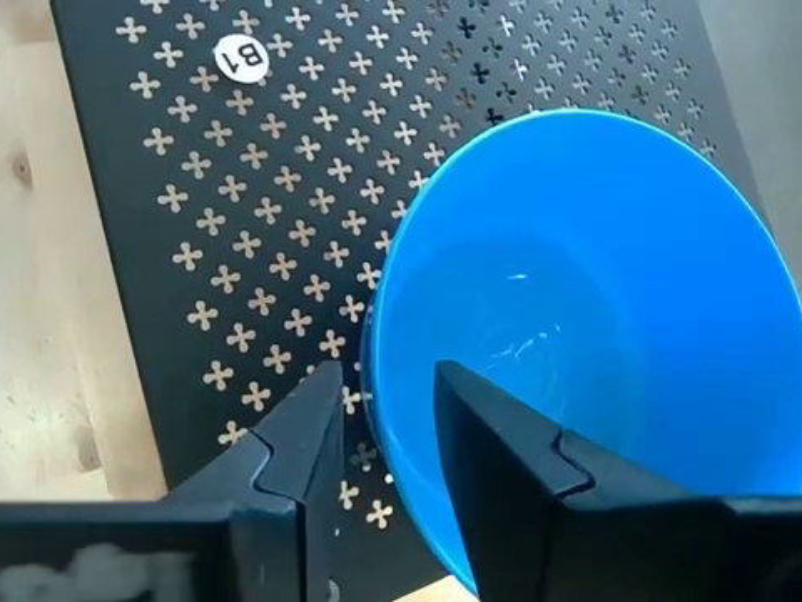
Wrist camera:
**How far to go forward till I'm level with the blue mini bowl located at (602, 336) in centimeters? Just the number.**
5.5

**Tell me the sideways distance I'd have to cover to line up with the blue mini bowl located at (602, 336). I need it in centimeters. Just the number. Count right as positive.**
+6.7

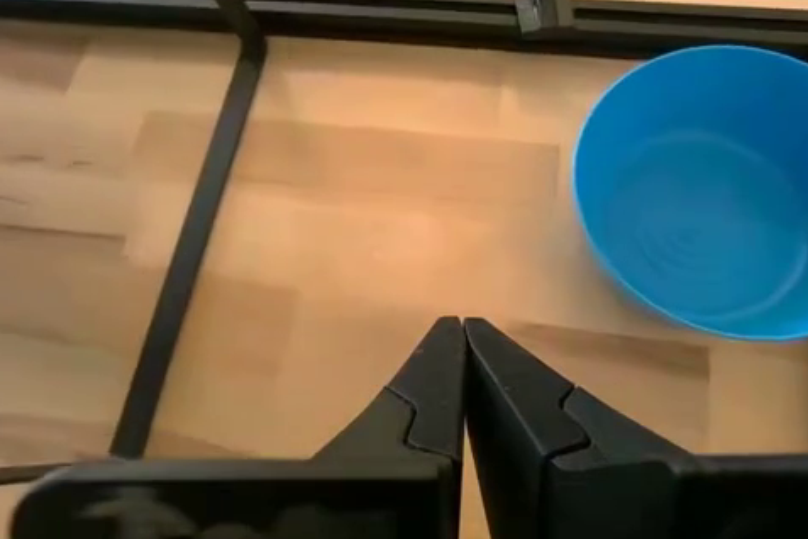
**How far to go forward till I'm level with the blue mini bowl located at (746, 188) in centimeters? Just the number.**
15.0

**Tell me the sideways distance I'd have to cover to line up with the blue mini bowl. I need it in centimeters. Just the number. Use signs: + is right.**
+13.9

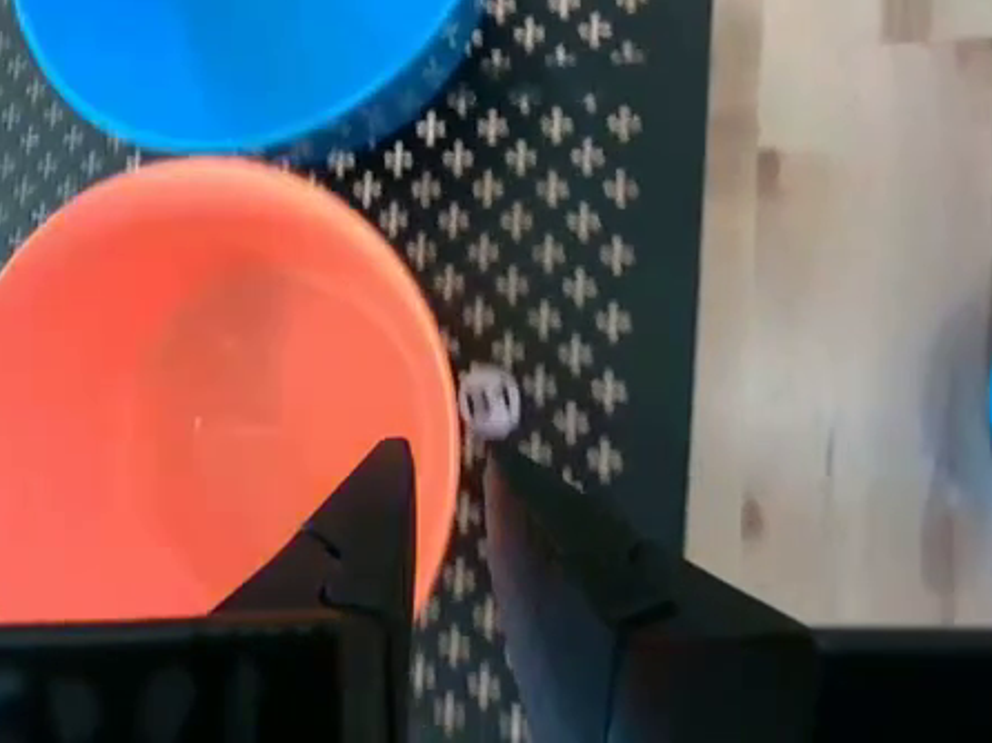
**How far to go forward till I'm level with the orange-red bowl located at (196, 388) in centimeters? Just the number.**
8.5

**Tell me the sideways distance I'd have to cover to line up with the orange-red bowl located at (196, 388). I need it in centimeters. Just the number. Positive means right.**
-6.4

